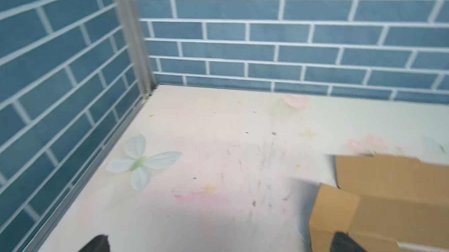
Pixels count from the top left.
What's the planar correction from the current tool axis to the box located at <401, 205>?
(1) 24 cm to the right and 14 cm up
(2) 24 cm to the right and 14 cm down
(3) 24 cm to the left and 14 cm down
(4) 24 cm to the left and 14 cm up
(2) 24 cm to the right and 14 cm down
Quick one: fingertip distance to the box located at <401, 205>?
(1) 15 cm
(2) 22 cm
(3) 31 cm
(3) 31 cm
